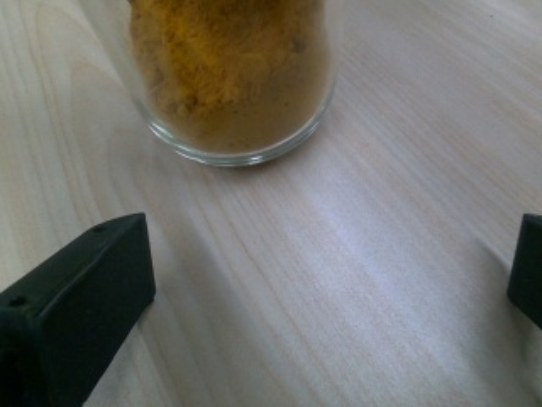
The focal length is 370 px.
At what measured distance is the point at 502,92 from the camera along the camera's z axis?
0.579 ft

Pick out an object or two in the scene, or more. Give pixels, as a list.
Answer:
- glass jar (231, 77)

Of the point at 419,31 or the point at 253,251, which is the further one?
the point at 419,31

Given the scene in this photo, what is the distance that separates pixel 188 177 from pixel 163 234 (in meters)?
0.028

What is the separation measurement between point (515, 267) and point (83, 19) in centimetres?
24.7

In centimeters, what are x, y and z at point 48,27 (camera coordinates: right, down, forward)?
(-12.5, -9.9, 21.6)

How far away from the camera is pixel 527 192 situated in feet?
0.493

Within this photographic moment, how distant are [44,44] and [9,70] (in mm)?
23

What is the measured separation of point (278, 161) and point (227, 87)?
5.0 centimetres

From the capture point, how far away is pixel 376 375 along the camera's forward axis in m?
0.122

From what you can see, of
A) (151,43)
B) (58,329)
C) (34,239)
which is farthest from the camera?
(34,239)

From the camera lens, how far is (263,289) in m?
0.139

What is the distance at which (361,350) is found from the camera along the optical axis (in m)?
0.126

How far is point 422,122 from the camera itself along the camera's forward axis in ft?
0.560

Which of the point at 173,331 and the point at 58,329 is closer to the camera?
the point at 58,329

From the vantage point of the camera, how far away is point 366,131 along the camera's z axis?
17.0 cm

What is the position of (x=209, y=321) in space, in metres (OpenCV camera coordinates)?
(-0.022, 0.043, 0.134)

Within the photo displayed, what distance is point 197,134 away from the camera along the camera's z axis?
0.143 m
